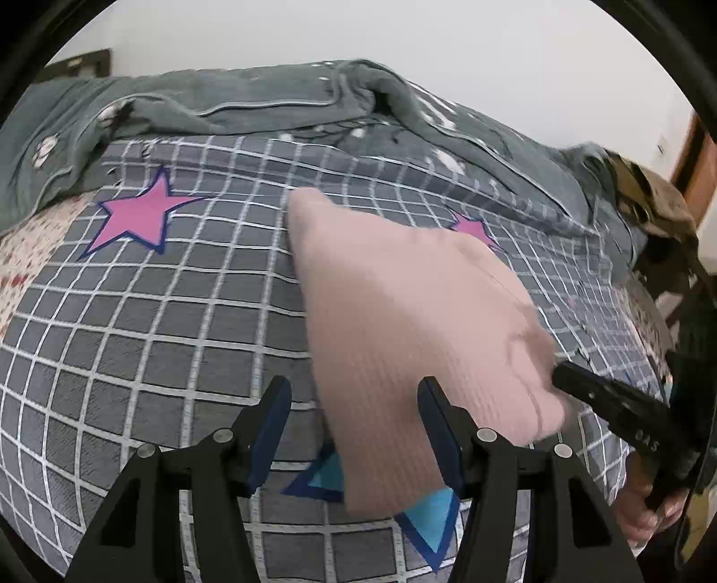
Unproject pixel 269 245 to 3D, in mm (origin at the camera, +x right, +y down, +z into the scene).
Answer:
(-84, -65, 260)

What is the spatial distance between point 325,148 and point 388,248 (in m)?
0.230

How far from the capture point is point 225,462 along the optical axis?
0.064 m

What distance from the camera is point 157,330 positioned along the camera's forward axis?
16.5 centimetres

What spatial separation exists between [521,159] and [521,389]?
21.45 inches

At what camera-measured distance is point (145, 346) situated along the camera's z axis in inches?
6.05

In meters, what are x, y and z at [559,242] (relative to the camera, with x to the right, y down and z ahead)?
(0.474, -0.159, 0.491)

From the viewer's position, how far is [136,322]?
0.535ft

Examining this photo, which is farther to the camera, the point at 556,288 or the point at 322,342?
the point at 556,288

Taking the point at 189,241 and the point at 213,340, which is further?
the point at 189,241

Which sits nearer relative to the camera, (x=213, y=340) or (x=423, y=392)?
(x=423, y=392)

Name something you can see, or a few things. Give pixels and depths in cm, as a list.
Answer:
- grey checked bedsheet (148,332): 16.2 cm
- rumpled grey blanket (278,103): 31.7 cm
- pink sweater (417,323): 15.2 cm

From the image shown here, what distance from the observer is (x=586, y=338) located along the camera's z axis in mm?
286

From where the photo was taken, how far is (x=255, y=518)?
0.372ft

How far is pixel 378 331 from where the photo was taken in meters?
0.147

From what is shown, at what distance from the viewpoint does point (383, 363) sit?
0.449 feet

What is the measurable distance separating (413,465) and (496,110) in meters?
0.927

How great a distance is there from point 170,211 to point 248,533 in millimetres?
317
